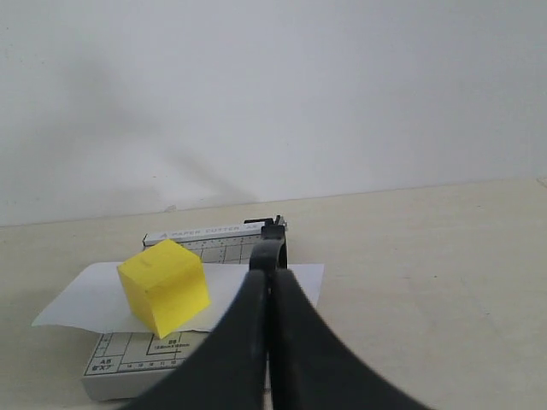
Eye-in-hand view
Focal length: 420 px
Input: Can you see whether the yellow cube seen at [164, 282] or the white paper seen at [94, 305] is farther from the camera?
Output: the white paper
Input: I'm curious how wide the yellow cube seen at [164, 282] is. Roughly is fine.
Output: 88mm
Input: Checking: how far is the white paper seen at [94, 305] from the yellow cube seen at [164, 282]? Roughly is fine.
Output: 126mm
